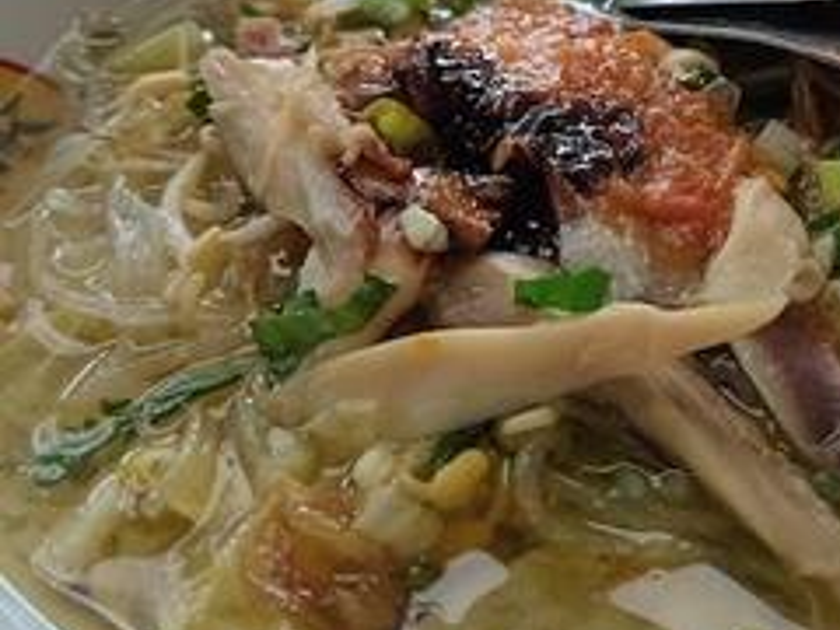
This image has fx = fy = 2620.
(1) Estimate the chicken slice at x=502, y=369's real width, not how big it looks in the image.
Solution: Something like 1.2 cm.
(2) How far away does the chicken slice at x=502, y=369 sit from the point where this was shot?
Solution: Looks like 36.6 cm.
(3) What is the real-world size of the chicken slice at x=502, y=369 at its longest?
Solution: It's about 7.1 cm long.
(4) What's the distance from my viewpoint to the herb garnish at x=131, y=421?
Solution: I'd say 38.5 cm.
